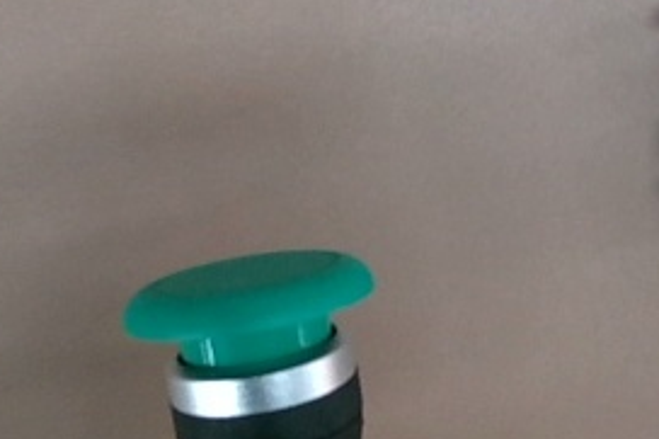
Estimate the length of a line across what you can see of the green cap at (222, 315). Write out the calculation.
True size ≈ 3.5 cm
Opposite edges: (124, 324), (351, 304)
Apparent size = √((351 − 124)² + (324 − 304)²) = 228 px
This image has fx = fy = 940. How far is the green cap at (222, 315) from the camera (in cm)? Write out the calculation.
Distance = focal length × true size / apparent size = 940 × 3.5 / 228 = 14.4 cm
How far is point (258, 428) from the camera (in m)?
0.140
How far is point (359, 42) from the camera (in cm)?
32.0
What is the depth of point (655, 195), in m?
0.331
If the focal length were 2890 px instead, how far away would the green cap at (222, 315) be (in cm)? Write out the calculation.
Distance = focal length × true size / apparent size = 2890 × 3.5 / 228 = 44.4 cm
